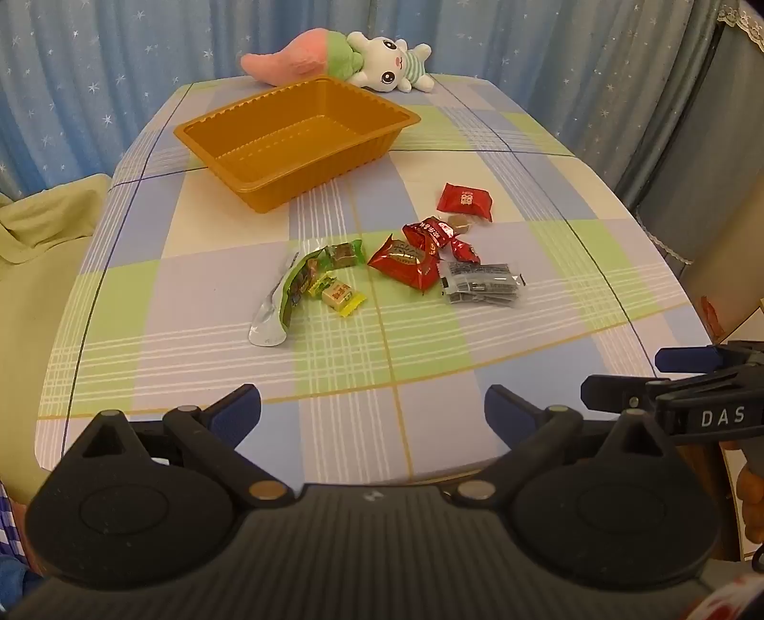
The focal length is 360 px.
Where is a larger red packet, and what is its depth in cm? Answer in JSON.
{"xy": [464, 201], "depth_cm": 40.5}
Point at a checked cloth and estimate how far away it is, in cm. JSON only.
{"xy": [430, 344], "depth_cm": 31.0}
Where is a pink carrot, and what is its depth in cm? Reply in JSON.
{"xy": [293, 59], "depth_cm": 52.0}
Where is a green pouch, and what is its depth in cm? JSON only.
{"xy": [296, 286], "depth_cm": 30.2}
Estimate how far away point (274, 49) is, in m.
0.722
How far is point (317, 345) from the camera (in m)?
0.299
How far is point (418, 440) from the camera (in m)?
0.257
